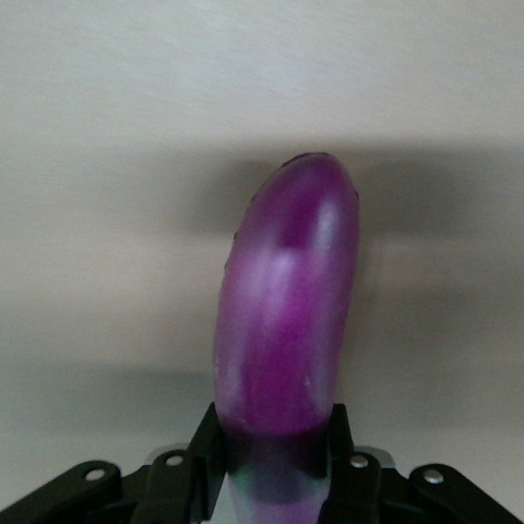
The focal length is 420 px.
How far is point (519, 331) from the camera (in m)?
0.16
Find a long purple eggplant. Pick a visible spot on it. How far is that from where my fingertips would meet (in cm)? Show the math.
Where the fingertips would meet: pixel (277, 426), depth ≈ 16.4 cm
Long purple eggplant: pixel (292, 262), depth ≈ 10.0 cm
Forward = object depth - fingertip depth = 10.0 - 16.4 = -6.4 cm
Right of the fingertips ≈ 0.8 cm
Down from the fingertips ≈ -6.3 cm
Total distance = sqrt(forward^2 + right^2 + down^2) = sqrt((-6.4)^2 + 0.8^2 + (-6.3)^2) = 9.0 cm
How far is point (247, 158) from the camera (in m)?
0.14
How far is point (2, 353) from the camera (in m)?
0.17
